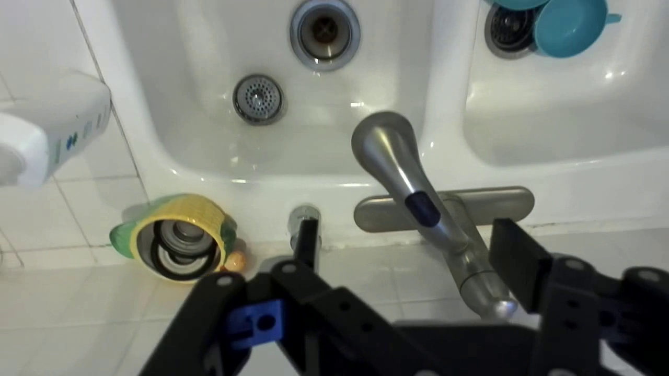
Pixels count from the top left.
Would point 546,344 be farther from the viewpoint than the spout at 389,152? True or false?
false
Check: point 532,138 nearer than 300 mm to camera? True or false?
false
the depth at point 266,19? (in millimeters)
607
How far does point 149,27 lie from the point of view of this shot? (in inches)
19.7
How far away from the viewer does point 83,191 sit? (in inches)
20.7
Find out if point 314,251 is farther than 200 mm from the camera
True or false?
false
